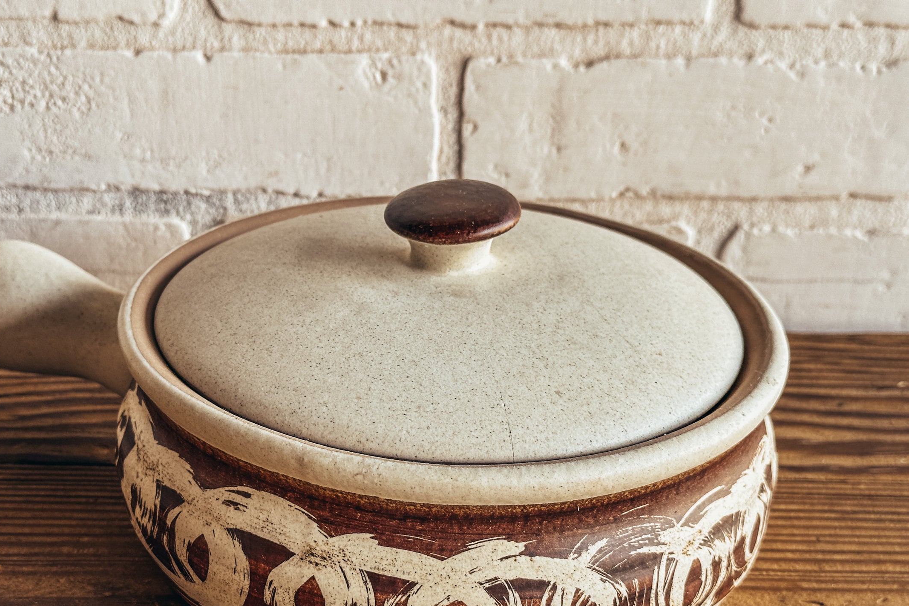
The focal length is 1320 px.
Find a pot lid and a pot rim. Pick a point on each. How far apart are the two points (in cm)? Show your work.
Pot lid: at (452, 329), depth ≈ 39.1 cm
Pot rim: at (464, 480), depth ≈ 34.7 cm
Offset across the image ≈ 4.2 cm
Depth offset = 39.1 − 34.7 = 4.4 cm
Straight-line distance = √(offset across the image² + depth offset²) = √(4.2² + 4.4²) = 6.1 cm
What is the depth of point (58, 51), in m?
0.594
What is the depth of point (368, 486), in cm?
35.2
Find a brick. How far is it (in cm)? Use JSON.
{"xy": [189, 120], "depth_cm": 60.5}
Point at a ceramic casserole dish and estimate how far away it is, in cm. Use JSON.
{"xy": [419, 429], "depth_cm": 36.1}
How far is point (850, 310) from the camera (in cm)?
65.9
